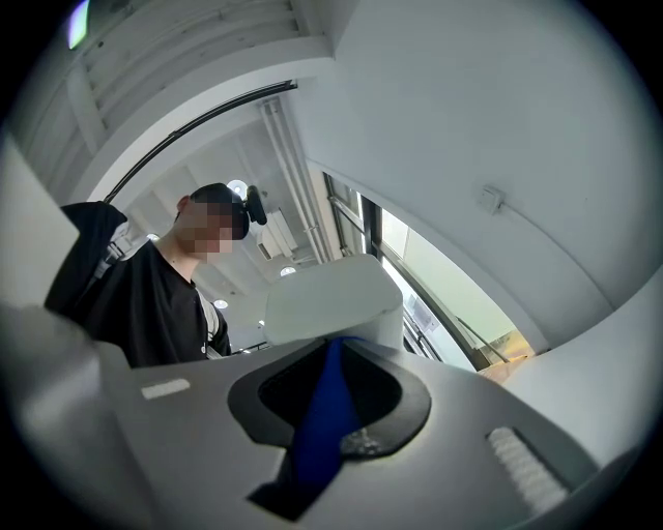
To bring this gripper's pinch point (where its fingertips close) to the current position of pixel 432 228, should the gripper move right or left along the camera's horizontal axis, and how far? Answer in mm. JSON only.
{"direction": "right", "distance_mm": 533}

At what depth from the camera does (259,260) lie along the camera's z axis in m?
4.618

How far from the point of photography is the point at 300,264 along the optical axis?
5574 millimetres

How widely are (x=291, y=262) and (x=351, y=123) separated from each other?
183.87 inches

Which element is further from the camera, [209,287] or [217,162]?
[209,287]

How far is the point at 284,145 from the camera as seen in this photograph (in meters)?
2.588

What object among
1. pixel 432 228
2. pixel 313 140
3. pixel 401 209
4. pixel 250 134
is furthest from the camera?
pixel 250 134

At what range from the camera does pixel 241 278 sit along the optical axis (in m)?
4.741

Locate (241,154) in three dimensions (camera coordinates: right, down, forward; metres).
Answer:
(-1.907, -2.218, 2.570)

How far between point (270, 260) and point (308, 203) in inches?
88.16

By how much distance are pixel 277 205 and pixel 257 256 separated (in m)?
1.704

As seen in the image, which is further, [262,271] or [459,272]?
[262,271]

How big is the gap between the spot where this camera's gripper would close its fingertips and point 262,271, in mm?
5381

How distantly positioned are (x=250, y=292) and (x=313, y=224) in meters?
3.398

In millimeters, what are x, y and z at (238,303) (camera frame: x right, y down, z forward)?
(-3644, 1547, 5321)

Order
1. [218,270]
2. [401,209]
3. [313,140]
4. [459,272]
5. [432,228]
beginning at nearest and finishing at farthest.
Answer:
[432,228]
[401,209]
[459,272]
[313,140]
[218,270]

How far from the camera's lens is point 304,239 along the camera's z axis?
492.4 cm

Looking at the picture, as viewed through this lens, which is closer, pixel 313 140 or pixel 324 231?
pixel 313 140

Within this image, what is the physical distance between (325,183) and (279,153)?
1193 mm

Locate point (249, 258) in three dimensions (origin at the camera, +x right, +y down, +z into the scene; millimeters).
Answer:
(-2601, -143, 4417)

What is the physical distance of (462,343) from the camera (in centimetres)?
111.8

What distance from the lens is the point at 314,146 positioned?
1.940 metres

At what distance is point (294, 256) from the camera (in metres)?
5.180

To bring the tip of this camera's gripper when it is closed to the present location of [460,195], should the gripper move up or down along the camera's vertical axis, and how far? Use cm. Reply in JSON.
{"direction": "up", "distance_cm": 33.7}

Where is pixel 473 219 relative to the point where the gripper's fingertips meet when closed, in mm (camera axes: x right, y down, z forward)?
(578, -231, 407)

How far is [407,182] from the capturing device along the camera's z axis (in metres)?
0.789

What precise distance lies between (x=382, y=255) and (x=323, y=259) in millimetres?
3370
